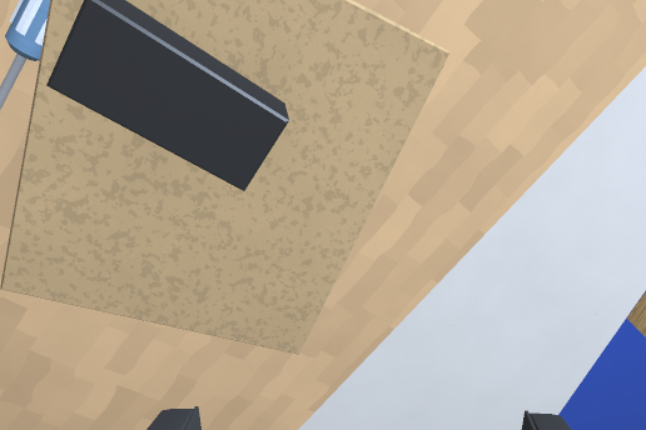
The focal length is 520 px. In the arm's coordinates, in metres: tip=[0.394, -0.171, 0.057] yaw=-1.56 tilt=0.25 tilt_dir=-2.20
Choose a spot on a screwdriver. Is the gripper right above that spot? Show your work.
Screwdriver: pixel (26, 30)
Spot straight below the gripper: (305, 196)
Error right in the image ≈ -0.111 m
Error up in the image ≈ 0.053 m
Image right, in the arm's axes = (cos(yaw), sin(yaw)) = (cos(-1.56), sin(-1.56)) = (0.011, -1.000)
Image up, in the arm's axes = (-sin(yaw), cos(yaw)) = (1.000, 0.011)
Move = error right · image right + error up · image up = -0.111 · (0.011, -1.000) + 0.053 · (1.000, 0.011) = (0.052, 0.112) m
Goal = tip + move = (0.394, -0.171) + (0.052, 0.112) = (0.446, -0.059) m
Length of the move = √(0.052² + 0.112²) = 0.123 m
Lined up (within 0.02 m)? 0.123 ≥ 0.02, so no
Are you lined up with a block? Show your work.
Block: pixel (167, 89)
Spot straight below the gripper: (305, 196)
Error right in the image ≈ -0.042 m
Error up in the image ≈ 0.049 m
Image right, in the arm's axes = (cos(yaw), sin(yaw)) = (cos(-1.56), sin(-1.56)) = (0.011, -1.000)
Image up, in the arm's axes = (-sin(yaw), cos(yaw)) = (1.000, 0.011)
Move = error right · image right + error up · image up = -0.042 · (0.011, -1.000) + 0.049 · (1.000, 0.011) = (0.049, 0.043) m
Goal = tip + move = (0.394, -0.171) + (0.049, 0.043) = (0.443, -0.128) m
Length of the move = √(0.049² + 0.043²) = 0.065 m
Lined up (within 0.02 m)? 0.065 ≥ 0.02, so no
